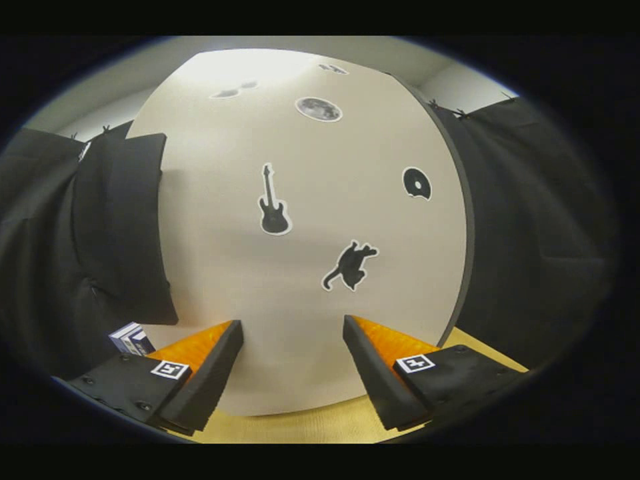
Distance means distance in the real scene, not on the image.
Between the spot at (154, 359) and the spot at (209, 379), what's the distance? Reply in plain English.
As the crow flies, the spot at (154, 359) to the spot at (209, 379) is 2.9 centimeters.
Camera-to-spot at (420, 371) range? Reply in plain English.
The distance between the lens and the spot at (420, 371) is 7.1 centimeters.
How far does the camera sit from the spot at (209, 379)? Reply in plain English.
The estimated depth of the spot at (209, 379) from the camera is 7.1 centimeters.
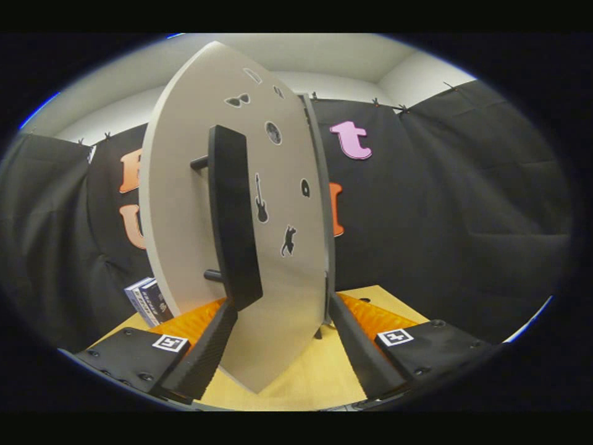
Between the spot at (179, 330) and the spot at (364, 188), what's the distance? Reply in plain English.
As the crow flies, the spot at (179, 330) to the spot at (364, 188) is 103.1 centimeters.
Camera-to-spot at (390, 347) range? Reply in plain English.
The distance between the lens and the spot at (390, 347) is 7.0 centimeters.
How far does the camera sit from the spot at (379, 356)? Reply in plain English.
The estimated depth of the spot at (379, 356) from the camera is 6.8 centimeters.
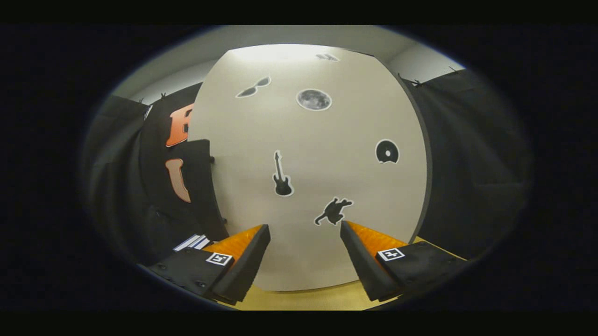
Camera-to-spot at (221, 275) range? Reply in plain English.
The distance between the lens and the spot at (221, 275) is 5.9 centimeters.
